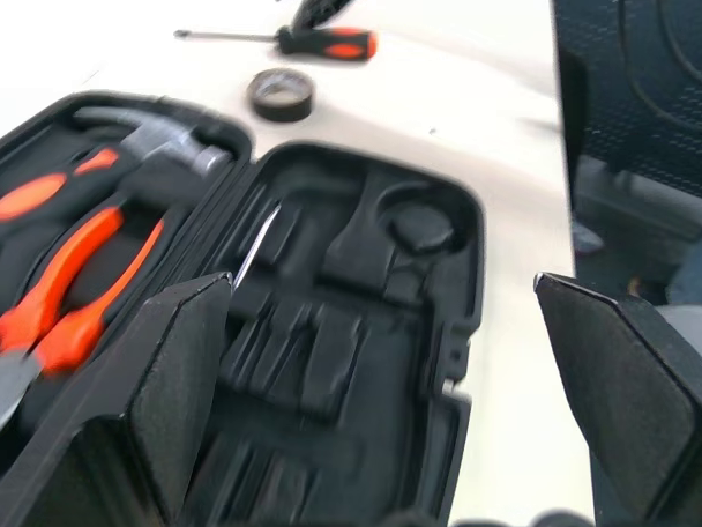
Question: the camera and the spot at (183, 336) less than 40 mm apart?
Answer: no

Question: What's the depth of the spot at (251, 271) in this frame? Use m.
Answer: Around 0.241 m.

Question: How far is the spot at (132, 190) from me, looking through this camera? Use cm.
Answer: I'd estimate 25.4 cm.

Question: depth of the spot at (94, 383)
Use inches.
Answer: That's 2.4 in.

